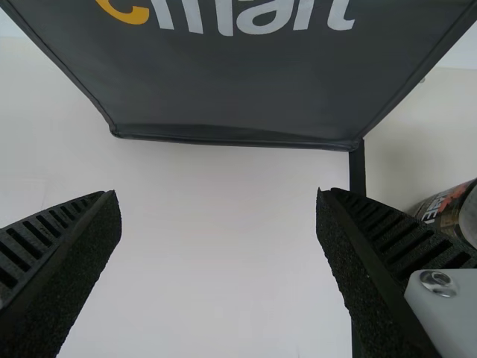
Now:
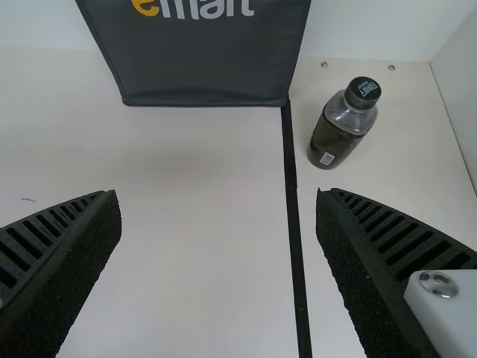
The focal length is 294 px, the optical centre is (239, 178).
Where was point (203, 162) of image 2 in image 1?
[226, 241]
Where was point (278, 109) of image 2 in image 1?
[345, 153]
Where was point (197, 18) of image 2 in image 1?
[229, 33]
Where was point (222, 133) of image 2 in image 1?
[258, 191]
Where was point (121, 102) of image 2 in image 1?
[109, 132]
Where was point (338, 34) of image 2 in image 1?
hidden
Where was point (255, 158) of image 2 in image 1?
[306, 239]
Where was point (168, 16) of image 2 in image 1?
[170, 26]
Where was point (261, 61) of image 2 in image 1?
[339, 97]
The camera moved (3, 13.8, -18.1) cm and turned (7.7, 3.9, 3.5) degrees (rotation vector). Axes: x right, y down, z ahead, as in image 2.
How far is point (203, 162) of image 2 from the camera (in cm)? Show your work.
Same point in image 1: (226, 241)
Lens distortion: small
Without the rotation = (226, 241) rotated by (-7.7, -3.9, -3.5) degrees = (210, 286)
Disparity in y = 286 - 162 = 124 px
Pixels from centre = 286 - 178 = 108 px
Depth = (focal length · move down - pixels from centre · move ahead) / disparity = (294 · 13.8 - 108 · (-18.1)) / 124 = (4057.2 - (-1954.8)) / 124 = 6012 / 124 = 48.5 cm
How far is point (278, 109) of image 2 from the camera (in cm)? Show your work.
Same point in image 1: (345, 153)
Lens distortion: small
Without the rotation = (345, 153) rotated by (-7.7, -3.9, -3.5) degrees = (322, 187)
Disparity in y = 187 - 109 = 78 px
Pixels from centre = 187 - 178 = 9 px
Depth = (focal length · move down - pixels from centre · move ahead) / disparity = (294 · 13.8 - 9 · (-18.1)) / 78 = (4057.2 - (-162.9)) / 78 = 4220.1 / 78 = 54.1 cm
